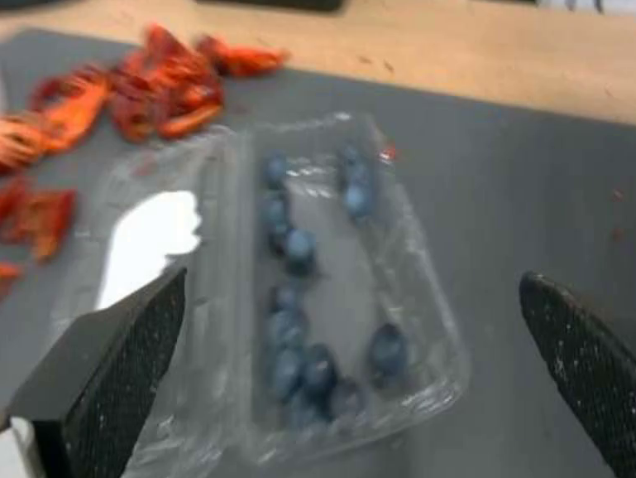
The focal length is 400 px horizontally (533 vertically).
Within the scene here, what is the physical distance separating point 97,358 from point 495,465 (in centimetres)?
17.5

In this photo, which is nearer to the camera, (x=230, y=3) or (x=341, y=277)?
(x=341, y=277)

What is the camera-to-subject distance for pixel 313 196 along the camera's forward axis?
305 mm

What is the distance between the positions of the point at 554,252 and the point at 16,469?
0.29 m

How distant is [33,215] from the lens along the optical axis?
0.28 meters

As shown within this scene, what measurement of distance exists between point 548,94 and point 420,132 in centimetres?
14.4

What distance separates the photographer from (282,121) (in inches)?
14.70

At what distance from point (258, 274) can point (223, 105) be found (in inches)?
7.15

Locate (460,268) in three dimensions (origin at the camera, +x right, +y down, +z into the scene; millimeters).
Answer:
(92, 15, 258)

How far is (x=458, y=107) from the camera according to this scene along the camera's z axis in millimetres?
381

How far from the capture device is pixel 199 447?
0.19 meters

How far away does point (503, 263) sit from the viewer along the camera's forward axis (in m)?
0.26

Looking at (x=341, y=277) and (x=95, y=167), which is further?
(x=95, y=167)

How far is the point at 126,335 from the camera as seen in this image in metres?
0.09

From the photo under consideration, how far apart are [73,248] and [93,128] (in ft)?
0.42

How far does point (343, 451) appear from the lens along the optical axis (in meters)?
0.19

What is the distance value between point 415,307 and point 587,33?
410 millimetres

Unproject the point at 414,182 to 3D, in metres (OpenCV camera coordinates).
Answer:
(0.076, -0.032, 0.313)

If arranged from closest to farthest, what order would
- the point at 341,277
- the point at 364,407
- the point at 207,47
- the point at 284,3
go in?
1. the point at 364,407
2. the point at 341,277
3. the point at 207,47
4. the point at 284,3

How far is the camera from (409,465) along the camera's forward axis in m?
0.18

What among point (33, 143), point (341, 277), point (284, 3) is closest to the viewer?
point (341, 277)

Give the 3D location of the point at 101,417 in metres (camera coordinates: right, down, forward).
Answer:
(-0.041, 0.025, 0.075)
